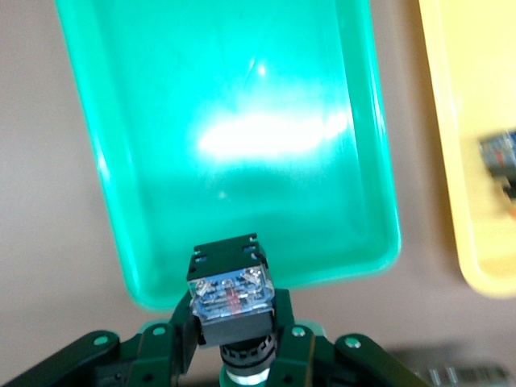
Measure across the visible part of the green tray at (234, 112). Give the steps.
Actual size ≈ 24.8 cm
Opposite edges: (95, 156), (382, 117)
Apparent size = √((382 − 95)² + (156 − 117)²) = 290 px
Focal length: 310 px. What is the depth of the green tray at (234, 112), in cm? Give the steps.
Distance = focal length × actual size ÷ apparent size = 310 × 24.8 ÷ 290 = 26.5 cm
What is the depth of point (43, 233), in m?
0.302
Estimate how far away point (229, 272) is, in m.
0.136
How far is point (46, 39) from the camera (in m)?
0.280
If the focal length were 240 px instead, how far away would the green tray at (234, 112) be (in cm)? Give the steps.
Distance = focal length × actual size ÷ apparent size = 240 × 24.8 ÷ 290 = 20.5 cm
